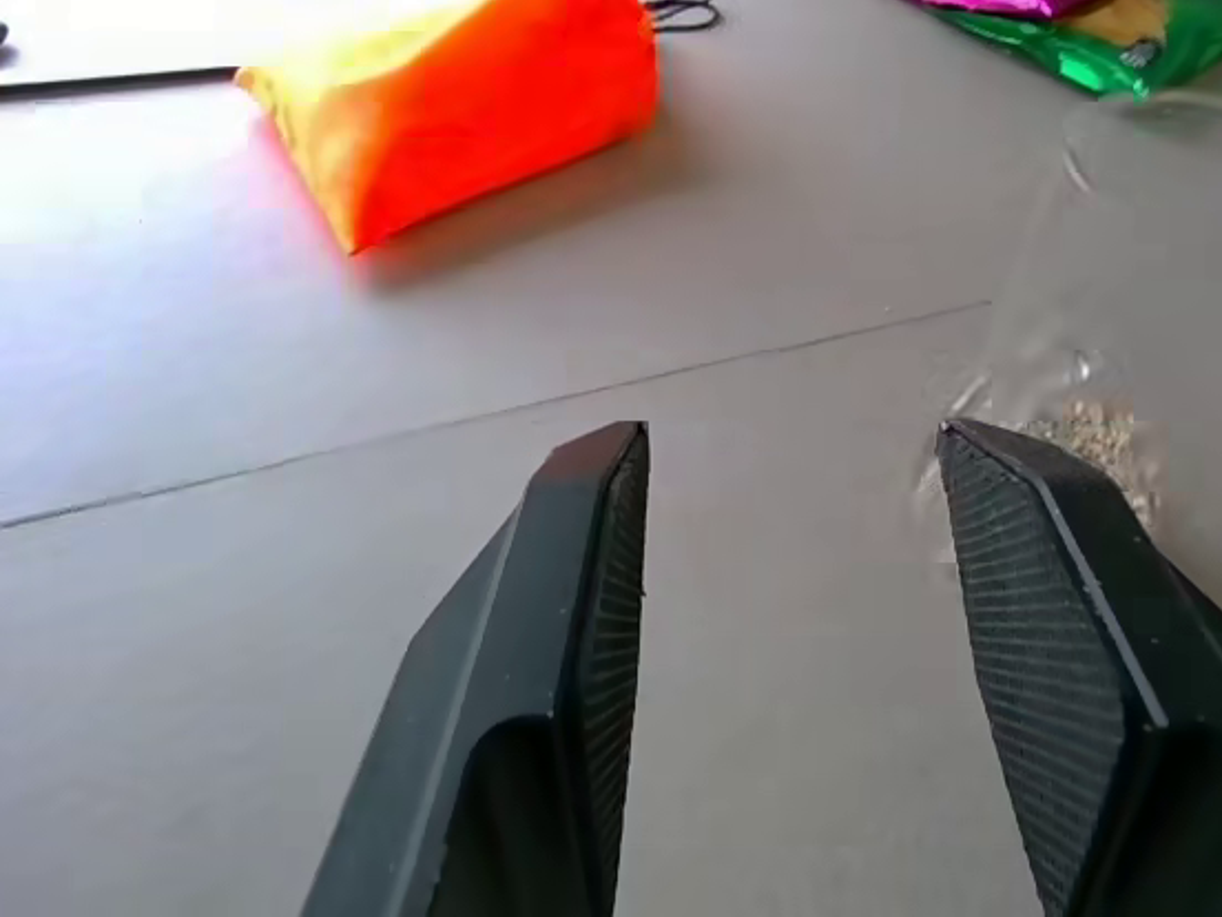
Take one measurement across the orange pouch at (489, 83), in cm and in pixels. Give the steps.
Real size ≈ 15.8 cm
Edge pixels: (295, 161), (649, 20)
Apparent size = sqrt((649 - 295)^2 + (161 - 20)^2) = 381 px
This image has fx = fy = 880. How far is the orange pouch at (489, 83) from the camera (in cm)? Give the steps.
Depth = focal length * real size / apparent size = 880 * 15.8 / 381 = 36.5 cm
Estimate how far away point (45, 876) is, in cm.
18.9
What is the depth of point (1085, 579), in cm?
6.6
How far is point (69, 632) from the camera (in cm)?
22.7
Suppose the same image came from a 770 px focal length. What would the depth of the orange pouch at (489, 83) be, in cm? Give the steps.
Depth = focal length * real size / apparent size = 770 * 15.8 / 381 = 31.9 cm
